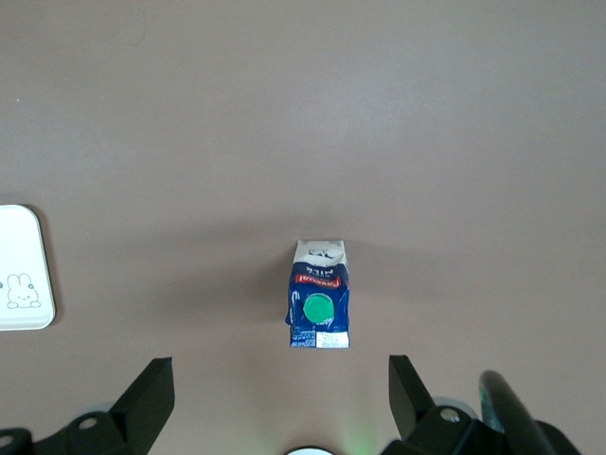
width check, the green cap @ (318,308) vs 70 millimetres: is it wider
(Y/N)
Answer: N
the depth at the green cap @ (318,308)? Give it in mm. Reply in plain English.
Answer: Somewhere near 414 millimetres.
